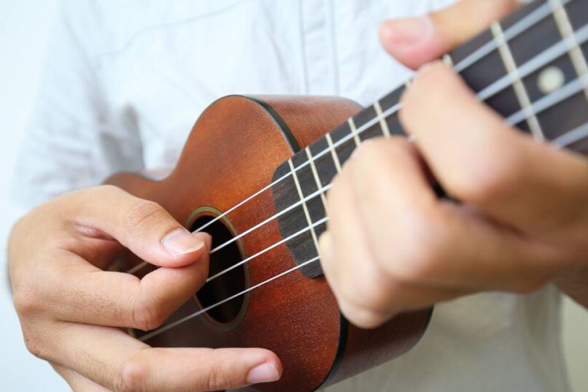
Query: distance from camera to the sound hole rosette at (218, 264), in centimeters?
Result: 30.0
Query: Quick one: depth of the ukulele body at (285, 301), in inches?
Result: 9.7
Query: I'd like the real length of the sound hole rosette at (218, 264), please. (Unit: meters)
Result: 0.055
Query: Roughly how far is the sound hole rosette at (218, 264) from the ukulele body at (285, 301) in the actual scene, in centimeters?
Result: 6.2
